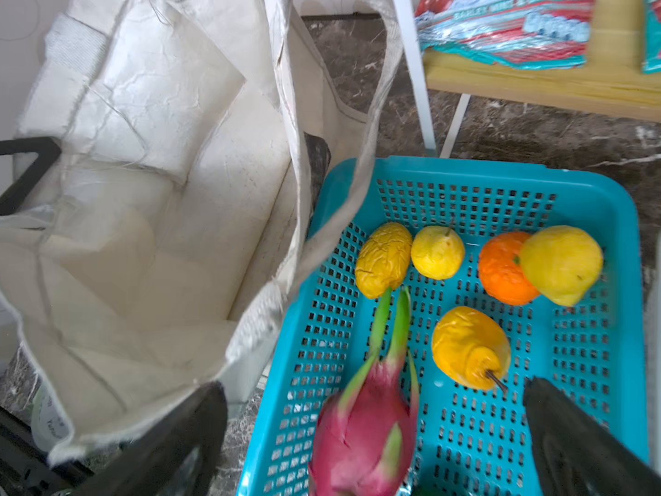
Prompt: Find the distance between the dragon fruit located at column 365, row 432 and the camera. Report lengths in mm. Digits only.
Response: 243

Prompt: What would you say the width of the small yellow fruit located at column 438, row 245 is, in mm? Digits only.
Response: 53

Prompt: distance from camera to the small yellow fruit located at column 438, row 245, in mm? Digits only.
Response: 303

